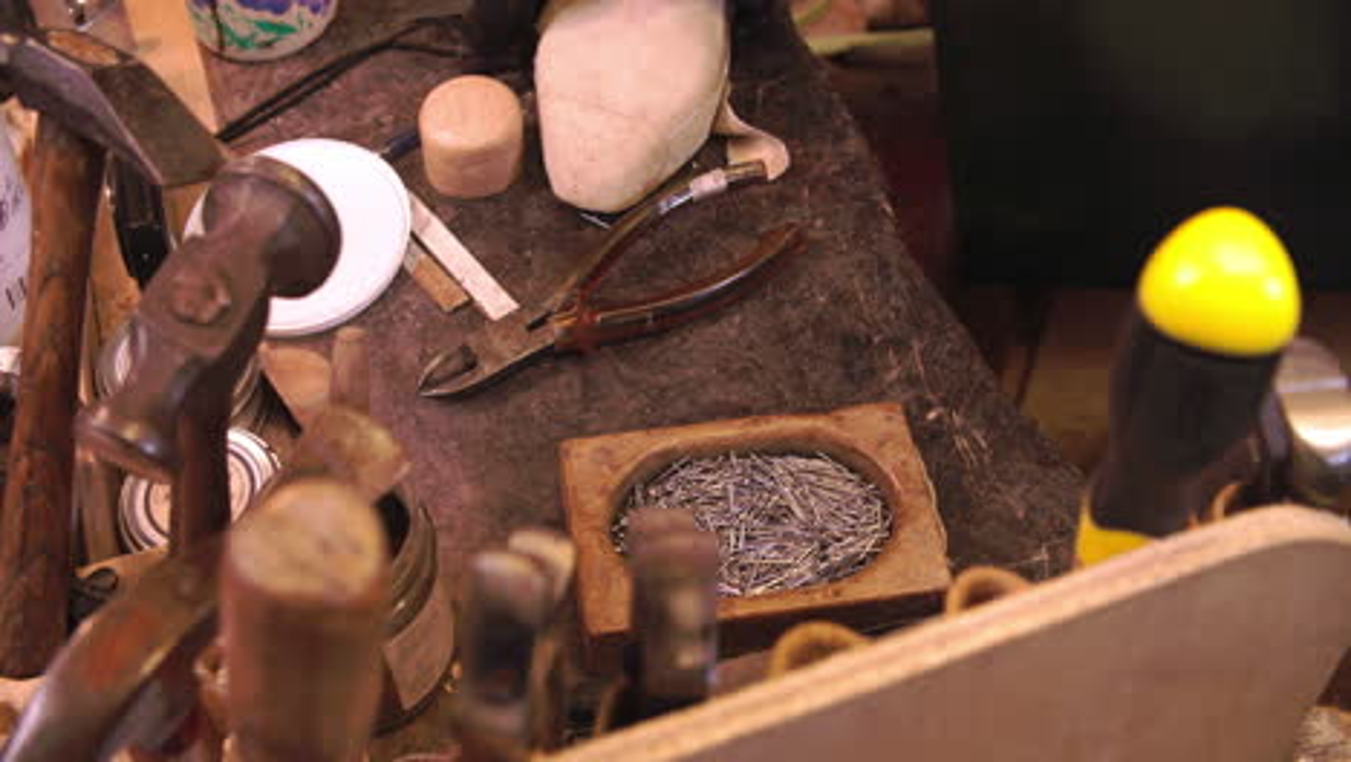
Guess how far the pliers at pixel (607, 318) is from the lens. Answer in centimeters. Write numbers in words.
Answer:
one hundred one centimetres
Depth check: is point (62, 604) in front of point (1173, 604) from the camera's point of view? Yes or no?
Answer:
no
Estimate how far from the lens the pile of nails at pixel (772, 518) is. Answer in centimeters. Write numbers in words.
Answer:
ninety-four centimetres
